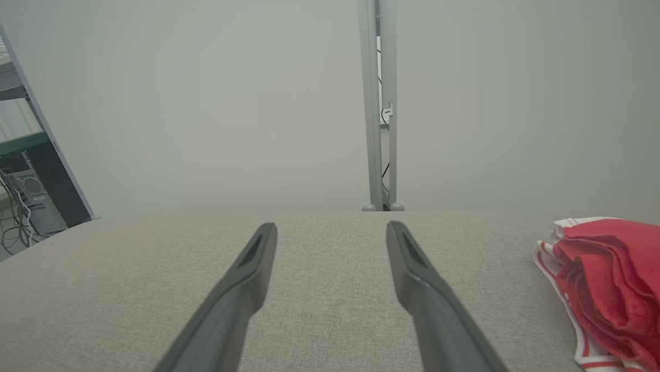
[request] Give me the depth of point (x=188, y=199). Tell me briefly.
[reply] Somewhere near 83.6 centimetres.
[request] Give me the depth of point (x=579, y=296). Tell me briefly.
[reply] Somewhere near 21.0 centimetres.
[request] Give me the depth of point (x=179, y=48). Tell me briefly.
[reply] Somewhere near 66.8 centimetres.
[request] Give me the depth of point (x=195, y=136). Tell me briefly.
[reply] Somewhere near 75.1 centimetres.
